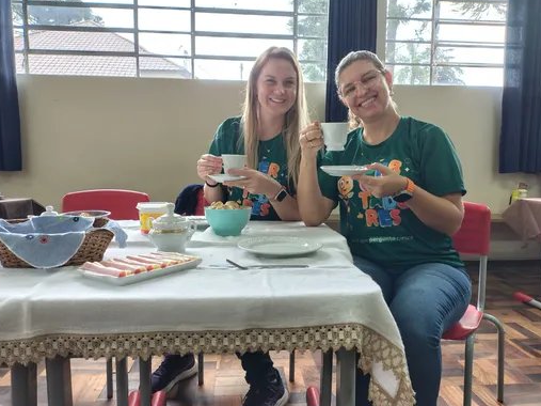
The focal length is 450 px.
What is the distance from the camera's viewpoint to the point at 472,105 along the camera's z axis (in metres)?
3.65

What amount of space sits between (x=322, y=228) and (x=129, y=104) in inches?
94.0

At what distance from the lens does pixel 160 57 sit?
3502mm

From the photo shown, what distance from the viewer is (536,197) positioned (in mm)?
3714

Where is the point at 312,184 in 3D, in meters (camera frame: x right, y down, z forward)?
(0.14, -0.06, 1.50)

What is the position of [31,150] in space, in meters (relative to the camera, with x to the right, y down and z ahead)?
(-1.73, -0.38, 3.32)

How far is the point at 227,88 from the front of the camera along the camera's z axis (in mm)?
3461

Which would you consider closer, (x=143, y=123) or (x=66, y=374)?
(x=66, y=374)

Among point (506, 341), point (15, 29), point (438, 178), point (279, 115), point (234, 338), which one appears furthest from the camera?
point (15, 29)

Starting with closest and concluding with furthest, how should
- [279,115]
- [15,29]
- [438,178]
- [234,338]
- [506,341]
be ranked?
[234,338], [438,178], [279,115], [506,341], [15,29]

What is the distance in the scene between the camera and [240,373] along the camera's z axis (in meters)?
1.95

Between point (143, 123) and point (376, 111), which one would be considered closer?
point (376, 111)

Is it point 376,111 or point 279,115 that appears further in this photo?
point 279,115

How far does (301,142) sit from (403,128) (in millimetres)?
343

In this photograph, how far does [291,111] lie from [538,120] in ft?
8.65

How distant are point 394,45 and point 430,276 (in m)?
2.91

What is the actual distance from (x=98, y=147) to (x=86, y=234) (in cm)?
267

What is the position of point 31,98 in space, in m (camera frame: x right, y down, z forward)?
(-1.71, -0.74, 3.28)

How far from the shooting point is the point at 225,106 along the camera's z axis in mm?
3469

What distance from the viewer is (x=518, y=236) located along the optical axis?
3832 mm

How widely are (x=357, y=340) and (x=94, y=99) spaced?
123 inches

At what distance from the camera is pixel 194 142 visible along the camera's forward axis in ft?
11.4

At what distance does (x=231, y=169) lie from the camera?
1.41m
